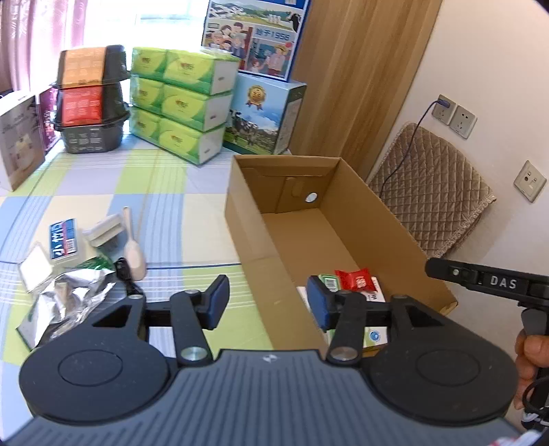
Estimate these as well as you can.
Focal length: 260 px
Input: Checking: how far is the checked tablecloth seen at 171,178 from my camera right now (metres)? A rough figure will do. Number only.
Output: 0.51
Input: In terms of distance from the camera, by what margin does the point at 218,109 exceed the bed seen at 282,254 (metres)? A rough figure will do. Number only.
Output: Not in the image.
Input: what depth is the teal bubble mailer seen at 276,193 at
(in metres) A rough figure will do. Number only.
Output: Not in the image.
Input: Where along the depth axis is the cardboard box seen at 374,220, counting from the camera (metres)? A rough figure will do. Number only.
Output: 0.40
